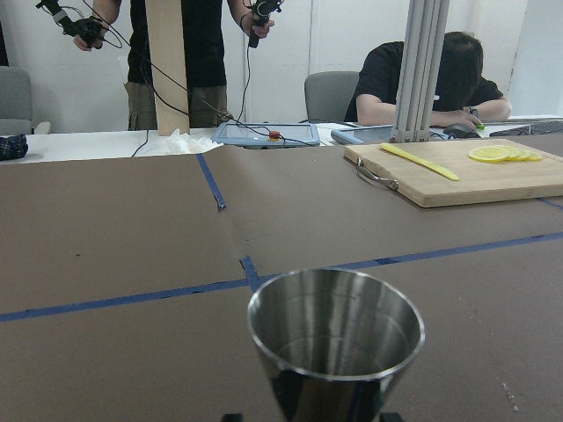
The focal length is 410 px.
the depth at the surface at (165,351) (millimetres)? 264 mm
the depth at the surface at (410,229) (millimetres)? 440 mm
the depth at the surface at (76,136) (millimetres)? 1212 mm
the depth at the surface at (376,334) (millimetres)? 131 mm
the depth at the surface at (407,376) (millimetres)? 248 mm
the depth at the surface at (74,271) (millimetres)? 348 mm
